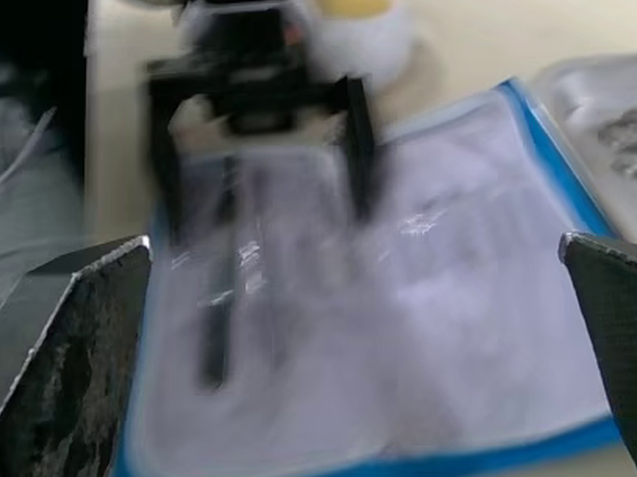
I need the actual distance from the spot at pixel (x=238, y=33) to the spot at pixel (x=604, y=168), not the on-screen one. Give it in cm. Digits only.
17.6
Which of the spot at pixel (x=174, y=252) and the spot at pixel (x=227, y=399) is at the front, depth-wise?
spot at pixel (x=227, y=399)
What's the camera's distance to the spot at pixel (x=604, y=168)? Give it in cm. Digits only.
27.7
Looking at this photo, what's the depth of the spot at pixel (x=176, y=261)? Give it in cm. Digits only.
25.9
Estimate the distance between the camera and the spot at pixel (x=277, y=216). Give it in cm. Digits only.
28.2
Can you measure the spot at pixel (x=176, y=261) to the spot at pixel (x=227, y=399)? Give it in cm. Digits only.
7.1
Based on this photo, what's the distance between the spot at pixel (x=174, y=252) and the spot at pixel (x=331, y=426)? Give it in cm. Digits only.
10.3
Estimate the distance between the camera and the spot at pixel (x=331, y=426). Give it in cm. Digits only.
20.9
